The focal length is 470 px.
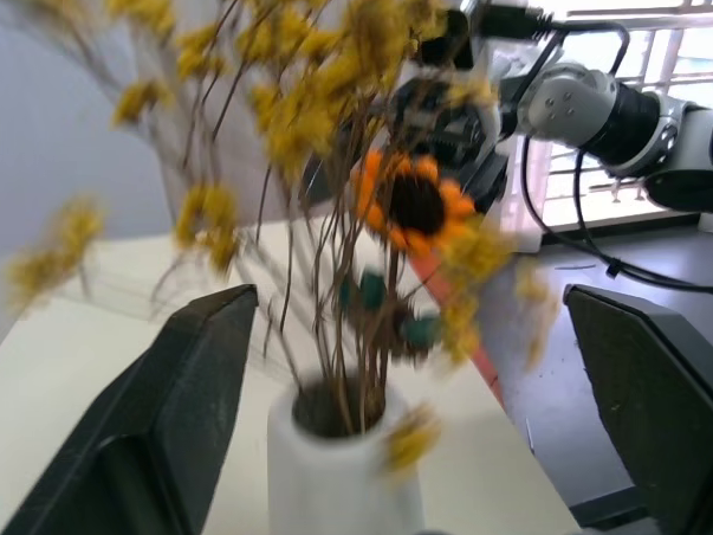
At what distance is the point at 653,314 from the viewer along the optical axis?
0.078 meters

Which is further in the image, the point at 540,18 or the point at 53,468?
the point at 540,18

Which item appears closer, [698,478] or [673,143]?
[698,478]

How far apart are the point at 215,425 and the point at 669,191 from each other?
360mm

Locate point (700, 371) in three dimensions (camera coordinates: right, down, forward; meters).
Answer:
(0.049, 0.015, 0.065)

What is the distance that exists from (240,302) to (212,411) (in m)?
0.025

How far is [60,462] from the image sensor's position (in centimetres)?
5.8

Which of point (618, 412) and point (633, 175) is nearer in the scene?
point (618, 412)

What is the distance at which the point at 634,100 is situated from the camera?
309 millimetres

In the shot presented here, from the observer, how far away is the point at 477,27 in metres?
0.229

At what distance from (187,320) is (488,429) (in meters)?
0.302

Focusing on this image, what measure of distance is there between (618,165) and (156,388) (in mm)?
359

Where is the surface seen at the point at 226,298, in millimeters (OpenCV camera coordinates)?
(-25, 6, 92)

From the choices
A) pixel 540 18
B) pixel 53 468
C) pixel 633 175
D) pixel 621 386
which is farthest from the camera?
pixel 633 175

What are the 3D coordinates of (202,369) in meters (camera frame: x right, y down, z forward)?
(-0.024, 0.016, 0.073)

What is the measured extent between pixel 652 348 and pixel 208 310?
7.4cm

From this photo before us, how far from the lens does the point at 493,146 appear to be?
10.40 inches

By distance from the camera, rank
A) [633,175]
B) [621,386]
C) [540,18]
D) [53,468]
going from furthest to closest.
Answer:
[633,175] → [540,18] → [621,386] → [53,468]

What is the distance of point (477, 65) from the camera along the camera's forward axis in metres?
0.243

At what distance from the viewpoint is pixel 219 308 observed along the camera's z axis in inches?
3.34

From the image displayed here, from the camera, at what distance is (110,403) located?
0.209ft

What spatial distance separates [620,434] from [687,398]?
19 millimetres

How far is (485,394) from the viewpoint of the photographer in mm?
359
